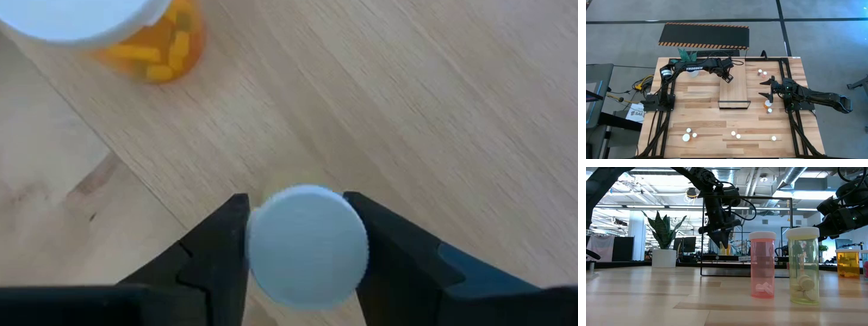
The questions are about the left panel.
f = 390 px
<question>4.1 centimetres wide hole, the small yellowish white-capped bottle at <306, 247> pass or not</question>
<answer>yes</answer>
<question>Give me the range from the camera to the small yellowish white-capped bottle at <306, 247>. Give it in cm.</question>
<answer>about 8.2 centimetres</answer>
